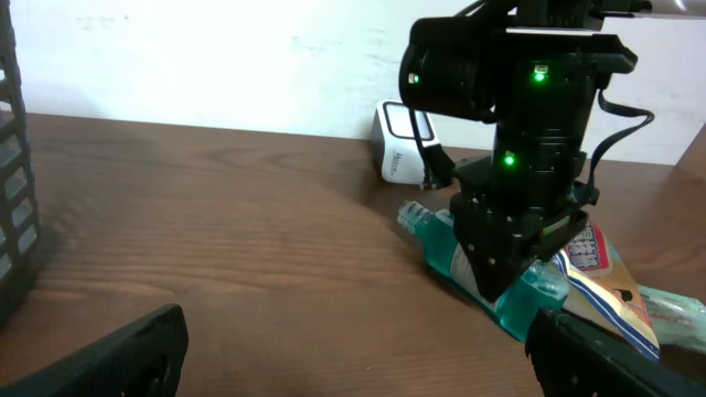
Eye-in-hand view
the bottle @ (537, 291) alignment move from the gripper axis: right by 0.150m, down by 0.125m
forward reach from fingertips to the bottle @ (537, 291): 0.159m
